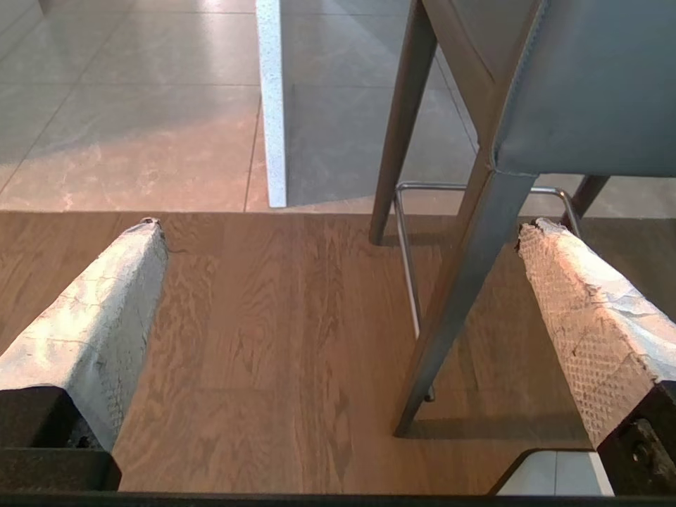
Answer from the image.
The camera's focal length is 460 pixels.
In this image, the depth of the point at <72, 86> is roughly 139 cm.
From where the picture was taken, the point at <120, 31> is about 167 cm away.
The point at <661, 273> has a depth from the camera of 102 cm.
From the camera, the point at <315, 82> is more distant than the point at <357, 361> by 66 cm.
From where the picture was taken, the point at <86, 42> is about 159 cm away.
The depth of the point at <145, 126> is 127 cm.
